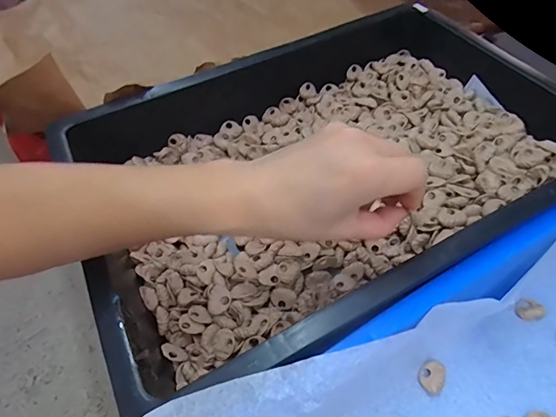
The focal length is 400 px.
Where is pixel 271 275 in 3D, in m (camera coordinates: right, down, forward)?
(-0.005, 0.059, 0.341)

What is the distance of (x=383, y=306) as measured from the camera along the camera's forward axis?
250mm

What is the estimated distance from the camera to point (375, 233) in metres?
0.254

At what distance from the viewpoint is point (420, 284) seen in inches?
10.09

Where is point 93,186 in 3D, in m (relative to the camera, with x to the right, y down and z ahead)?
(-0.103, -0.012, 0.231)

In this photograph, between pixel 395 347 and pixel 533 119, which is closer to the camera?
pixel 395 347

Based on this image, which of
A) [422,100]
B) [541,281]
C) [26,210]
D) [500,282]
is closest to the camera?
[26,210]

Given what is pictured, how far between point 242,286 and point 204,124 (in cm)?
19.0

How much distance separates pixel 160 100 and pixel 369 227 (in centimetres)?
24.7

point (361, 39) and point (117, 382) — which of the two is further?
point (361, 39)

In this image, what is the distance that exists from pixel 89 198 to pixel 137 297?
12.7 centimetres

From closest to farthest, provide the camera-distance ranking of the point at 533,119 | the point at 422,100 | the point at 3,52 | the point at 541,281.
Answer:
the point at 541,281, the point at 533,119, the point at 422,100, the point at 3,52

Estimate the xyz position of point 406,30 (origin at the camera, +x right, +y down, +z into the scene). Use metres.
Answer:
(0.150, -0.204, 0.462)

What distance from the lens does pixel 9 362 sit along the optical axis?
1.000m

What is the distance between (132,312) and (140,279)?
0.108ft

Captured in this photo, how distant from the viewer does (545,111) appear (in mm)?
364

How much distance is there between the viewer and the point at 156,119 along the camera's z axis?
39.6 cm

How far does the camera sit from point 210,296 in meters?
0.320

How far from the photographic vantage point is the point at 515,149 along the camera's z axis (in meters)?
0.358

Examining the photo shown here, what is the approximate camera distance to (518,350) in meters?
0.291

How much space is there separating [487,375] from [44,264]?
12.44 inches
